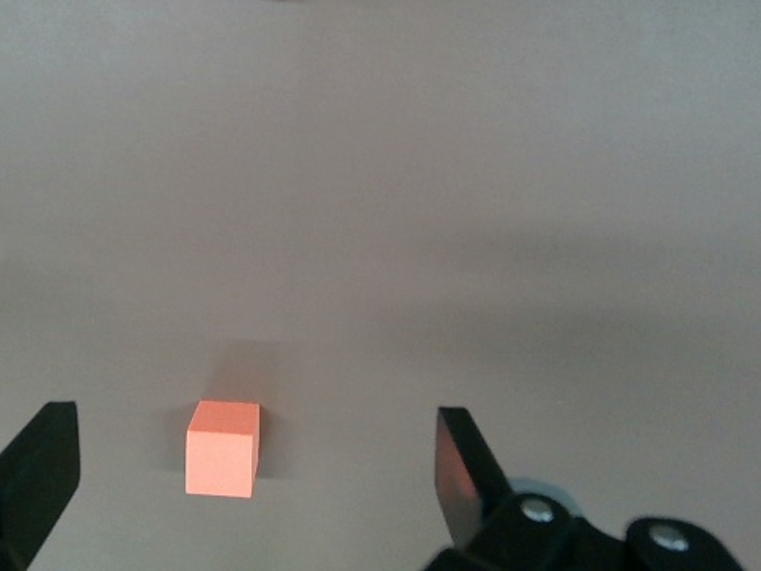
Checking: how far is the orange block from my camera right now?
A: 39.5 inches B: 72.2 inches C: 21.6 inches
C
Do you know how wide the orange block is?
A: 1.3 inches B: 3.6 inches C: 1.8 inches D: 2.6 inches
D
